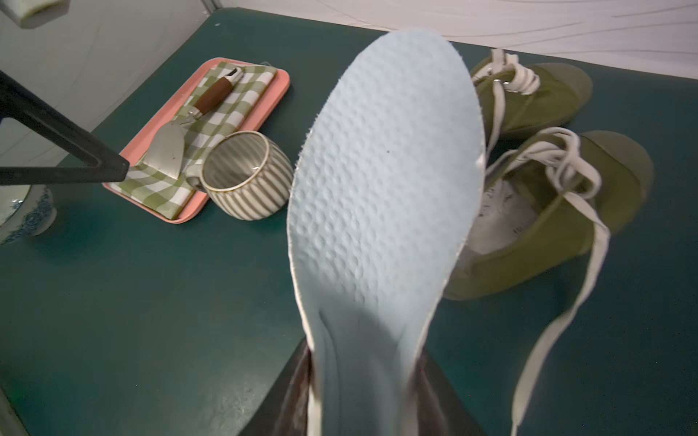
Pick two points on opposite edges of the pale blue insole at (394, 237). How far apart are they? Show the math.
Physical span ≈ 5.6 cm
Edges: (287, 219), (460, 249)
Span in pixels = √((460 − 287)² + (249 − 219)²) = 176 px
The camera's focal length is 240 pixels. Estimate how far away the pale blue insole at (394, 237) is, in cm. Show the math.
Distance = focal length × physical span / span in pixels = 240 × 5.6 / 176 = 7.6 cm
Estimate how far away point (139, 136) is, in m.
0.448
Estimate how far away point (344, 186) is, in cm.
8.2
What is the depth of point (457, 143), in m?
0.077
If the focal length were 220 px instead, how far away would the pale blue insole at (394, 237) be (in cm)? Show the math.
Distance = focal length × physical span / span in pixels = 220 × 5.6 / 176 = 7.0 cm
